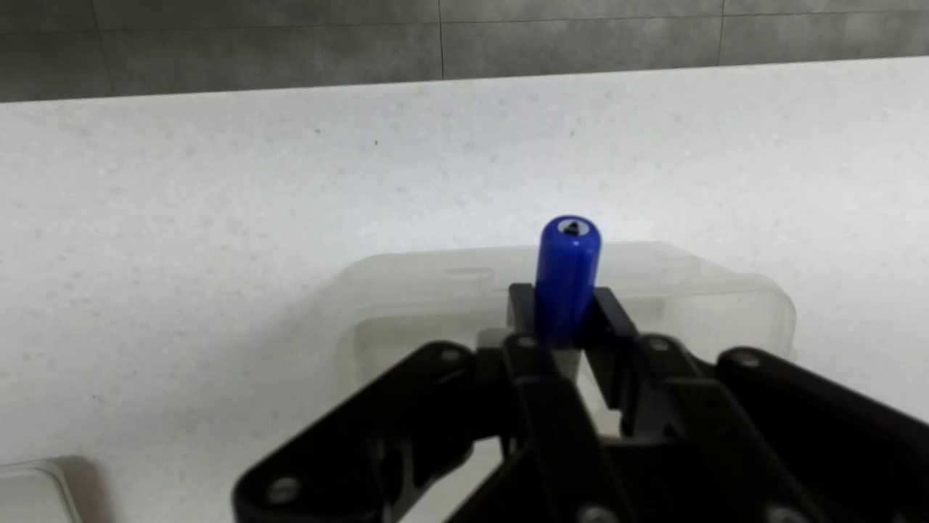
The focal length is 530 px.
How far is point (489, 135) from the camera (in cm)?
23.2
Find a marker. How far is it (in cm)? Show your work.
Position in the image: (569, 245)
Edges: (536, 277), (593, 286)
Span in pixels = sqrt((593 - 536)**2 + (286 - 277)**2) = 58 px
True span ~ 1.7 cm
Depth = focal length * true span / span in pixels = 530 * 1.7 / 58 = 15.5 cm
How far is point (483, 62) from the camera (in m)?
1.074
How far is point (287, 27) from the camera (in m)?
0.990
